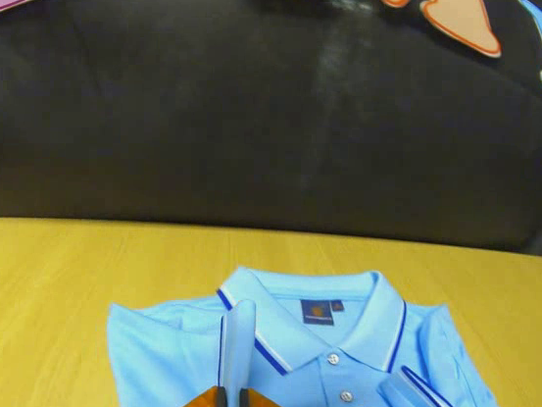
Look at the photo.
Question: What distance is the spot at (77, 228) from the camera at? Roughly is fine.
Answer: about 12 inches

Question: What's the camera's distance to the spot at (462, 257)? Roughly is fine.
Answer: about 15 inches

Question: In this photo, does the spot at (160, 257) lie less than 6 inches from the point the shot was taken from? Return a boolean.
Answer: false

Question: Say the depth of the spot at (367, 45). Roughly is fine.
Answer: about 11 inches

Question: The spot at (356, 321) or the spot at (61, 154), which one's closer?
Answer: the spot at (356, 321)

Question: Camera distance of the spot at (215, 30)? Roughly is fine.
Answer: about 10 inches

